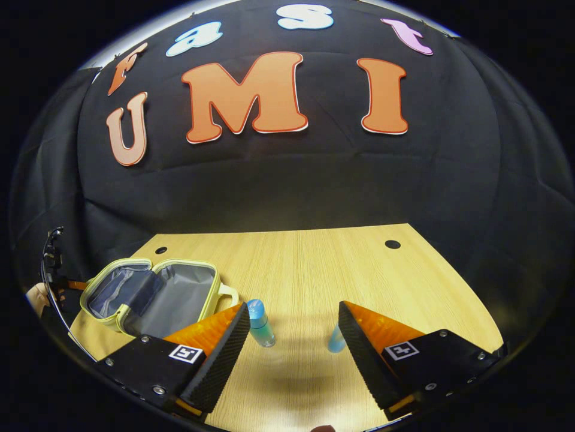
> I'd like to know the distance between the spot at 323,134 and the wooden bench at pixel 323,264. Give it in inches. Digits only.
16.3
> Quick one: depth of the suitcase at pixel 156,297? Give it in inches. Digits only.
14.7
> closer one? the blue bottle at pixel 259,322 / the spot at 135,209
blue bottle at pixel 259,322
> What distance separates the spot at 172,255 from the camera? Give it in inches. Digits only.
23.5
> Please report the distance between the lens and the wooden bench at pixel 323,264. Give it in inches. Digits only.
19.8
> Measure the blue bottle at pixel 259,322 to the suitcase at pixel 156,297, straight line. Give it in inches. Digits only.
13.7
